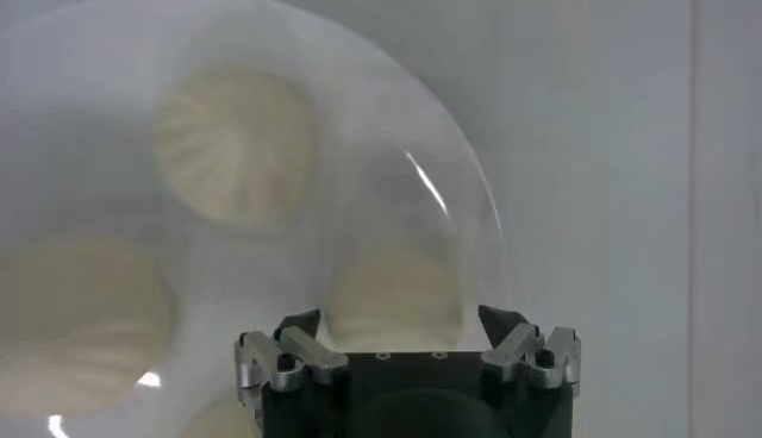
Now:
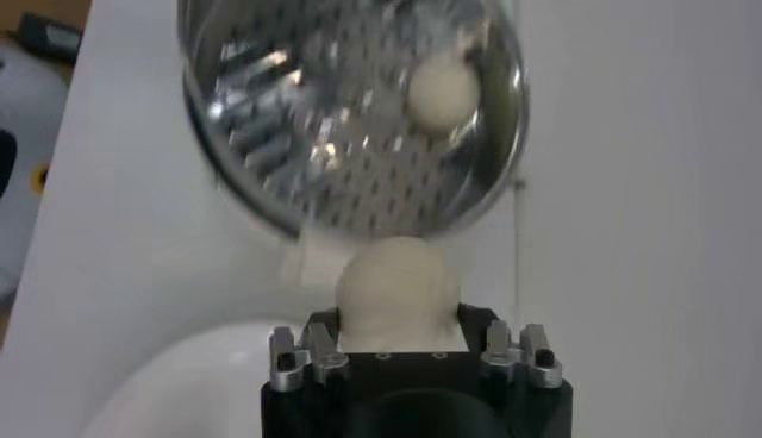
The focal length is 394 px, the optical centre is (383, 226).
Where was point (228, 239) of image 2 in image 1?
out of view
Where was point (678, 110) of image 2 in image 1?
out of view
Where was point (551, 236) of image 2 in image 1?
out of view
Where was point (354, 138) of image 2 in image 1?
out of view
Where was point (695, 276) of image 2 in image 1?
out of view
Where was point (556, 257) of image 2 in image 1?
out of view
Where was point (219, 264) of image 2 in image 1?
out of view
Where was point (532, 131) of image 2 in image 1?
out of view
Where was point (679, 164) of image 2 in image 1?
out of view
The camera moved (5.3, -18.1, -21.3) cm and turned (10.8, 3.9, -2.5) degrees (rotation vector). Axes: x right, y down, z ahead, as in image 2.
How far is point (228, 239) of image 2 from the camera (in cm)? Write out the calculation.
Same point in image 1: out of view, so can't triangulate
Depth by eye: about 44.8 cm
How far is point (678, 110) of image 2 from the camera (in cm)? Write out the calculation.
Same point in image 1: out of view, so can't triangulate
Depth by eye: about 55.2 cm
